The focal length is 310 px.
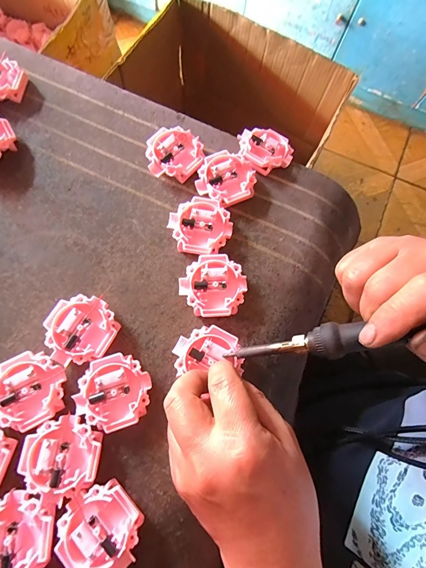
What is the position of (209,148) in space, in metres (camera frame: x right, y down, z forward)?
(-0.003, -0.135, 0.310)

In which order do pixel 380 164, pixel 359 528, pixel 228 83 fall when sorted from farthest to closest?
pixel 380 164
pixel 228 83
pixel 359 528

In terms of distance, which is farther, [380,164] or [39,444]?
[380,164]

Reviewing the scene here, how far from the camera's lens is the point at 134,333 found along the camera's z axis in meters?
0.258

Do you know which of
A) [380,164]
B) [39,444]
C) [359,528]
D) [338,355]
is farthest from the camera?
[380,164]

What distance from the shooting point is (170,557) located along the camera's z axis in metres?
0.217

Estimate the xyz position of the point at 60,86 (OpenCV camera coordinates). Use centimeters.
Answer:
(-15.9, -20.5, 32.4)

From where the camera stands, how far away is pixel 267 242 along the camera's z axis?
28.5 cm

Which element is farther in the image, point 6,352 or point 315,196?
point 315,196

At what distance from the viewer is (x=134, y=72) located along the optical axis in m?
0.800

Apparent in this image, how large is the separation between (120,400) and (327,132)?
0.538 meters

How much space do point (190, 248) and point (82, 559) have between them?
9.01 inches

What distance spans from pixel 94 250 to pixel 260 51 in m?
0.602

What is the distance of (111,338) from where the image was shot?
9.62 inches

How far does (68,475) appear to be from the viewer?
21.7 centimetres

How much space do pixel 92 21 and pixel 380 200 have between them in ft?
3.214

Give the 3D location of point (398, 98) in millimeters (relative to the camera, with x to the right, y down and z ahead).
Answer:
(652, -651, 1093)

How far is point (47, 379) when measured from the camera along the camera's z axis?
0.768ft

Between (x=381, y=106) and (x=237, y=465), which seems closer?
(x=237, y=465)

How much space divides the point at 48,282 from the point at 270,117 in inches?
27.12

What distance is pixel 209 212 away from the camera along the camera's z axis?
274 millimetres

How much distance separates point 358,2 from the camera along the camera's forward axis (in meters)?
0.895

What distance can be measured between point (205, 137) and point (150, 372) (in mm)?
232
